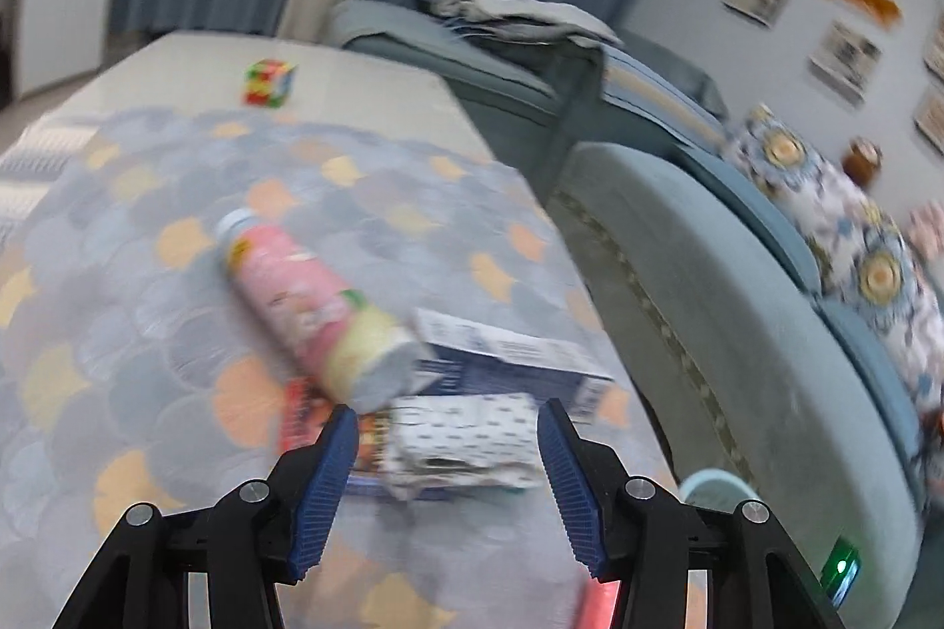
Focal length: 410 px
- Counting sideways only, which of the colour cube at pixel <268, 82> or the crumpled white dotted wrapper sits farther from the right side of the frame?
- the colour cube
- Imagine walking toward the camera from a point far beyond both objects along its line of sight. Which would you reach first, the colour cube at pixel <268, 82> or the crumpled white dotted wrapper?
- the colour cube
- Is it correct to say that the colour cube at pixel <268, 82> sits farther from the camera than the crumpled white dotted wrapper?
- yes
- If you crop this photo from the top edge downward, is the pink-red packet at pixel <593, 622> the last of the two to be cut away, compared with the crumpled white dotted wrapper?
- yes
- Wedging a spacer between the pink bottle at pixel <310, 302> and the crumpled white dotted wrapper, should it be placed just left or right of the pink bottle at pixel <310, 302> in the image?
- right
